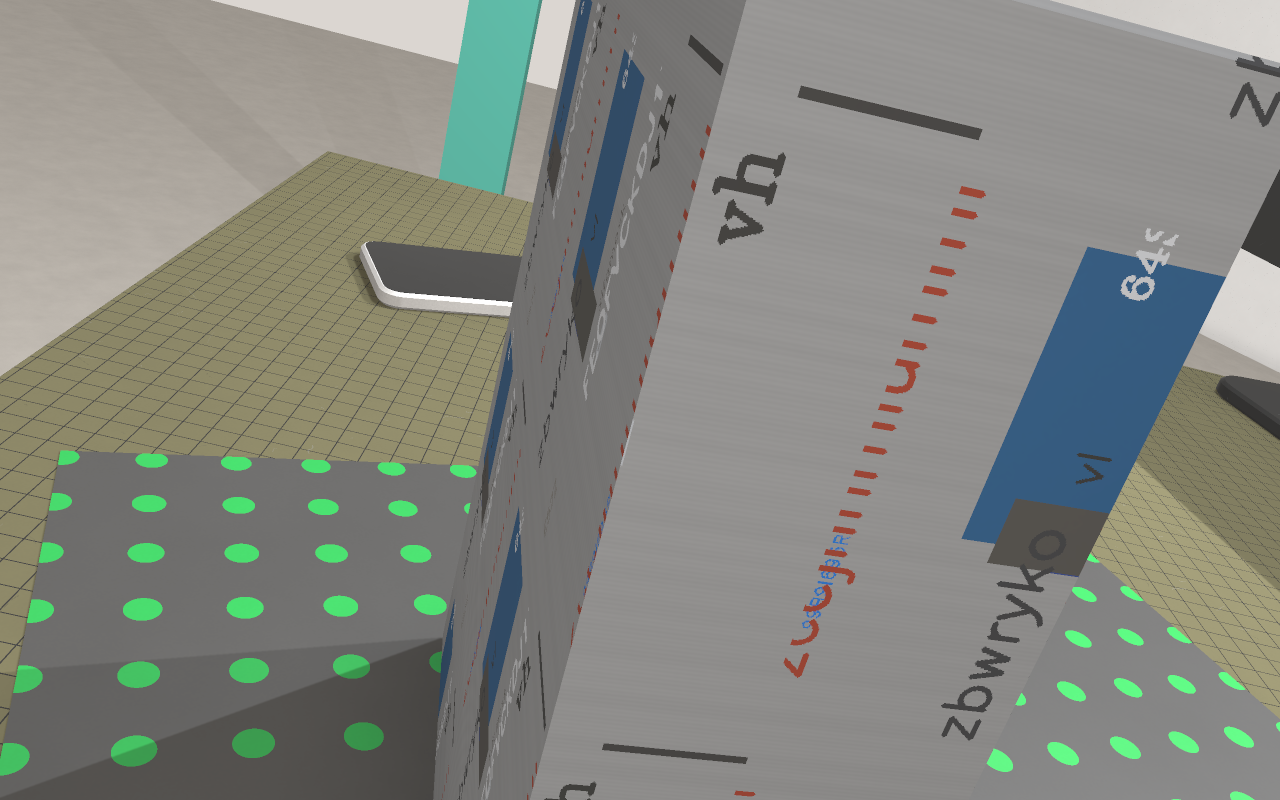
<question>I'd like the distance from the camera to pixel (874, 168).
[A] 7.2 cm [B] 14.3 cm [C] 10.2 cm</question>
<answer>C</answer>
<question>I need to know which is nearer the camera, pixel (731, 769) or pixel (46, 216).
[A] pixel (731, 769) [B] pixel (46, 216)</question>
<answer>A</answer>
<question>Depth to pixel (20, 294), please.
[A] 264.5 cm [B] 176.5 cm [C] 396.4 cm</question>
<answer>B</answer>
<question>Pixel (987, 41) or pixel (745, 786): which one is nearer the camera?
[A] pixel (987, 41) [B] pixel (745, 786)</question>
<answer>A</answer>
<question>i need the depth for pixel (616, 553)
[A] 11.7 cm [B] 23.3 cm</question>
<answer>A</answer>
